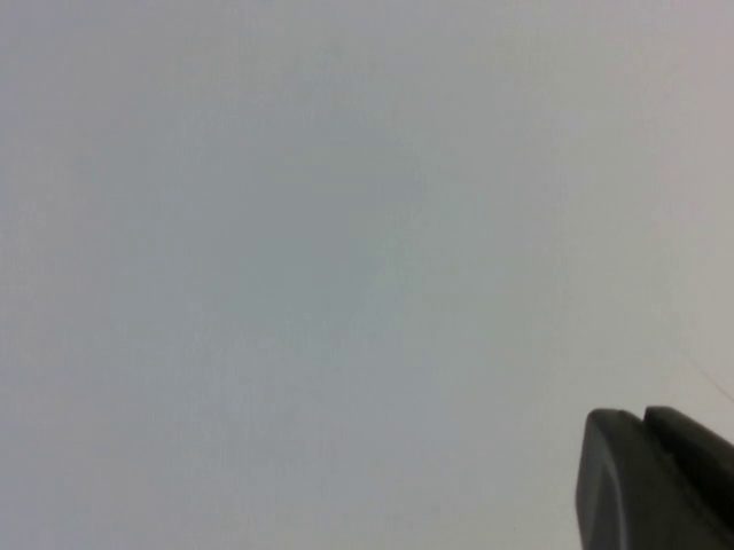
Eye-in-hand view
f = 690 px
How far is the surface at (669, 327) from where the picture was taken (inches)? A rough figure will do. 20in
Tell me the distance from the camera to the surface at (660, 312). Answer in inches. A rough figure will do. 20in
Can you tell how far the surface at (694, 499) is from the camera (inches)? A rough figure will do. 3in
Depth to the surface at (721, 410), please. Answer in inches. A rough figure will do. 20in
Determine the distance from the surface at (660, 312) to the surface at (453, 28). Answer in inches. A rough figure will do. 10in
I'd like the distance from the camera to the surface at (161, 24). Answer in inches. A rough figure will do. 19in
